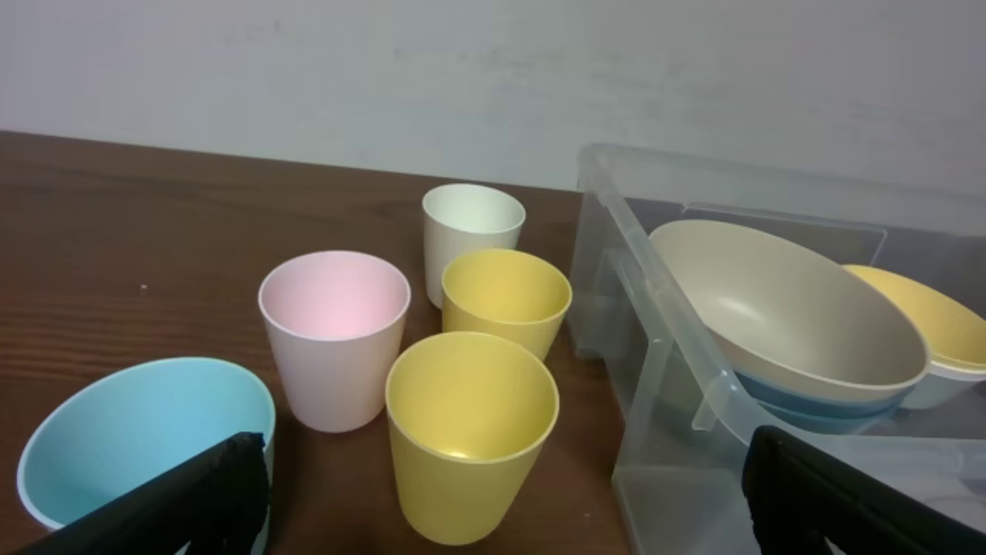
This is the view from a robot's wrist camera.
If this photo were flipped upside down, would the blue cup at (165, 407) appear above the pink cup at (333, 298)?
yes
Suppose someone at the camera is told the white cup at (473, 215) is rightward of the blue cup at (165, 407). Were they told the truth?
yes
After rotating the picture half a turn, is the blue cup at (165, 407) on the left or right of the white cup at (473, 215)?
right
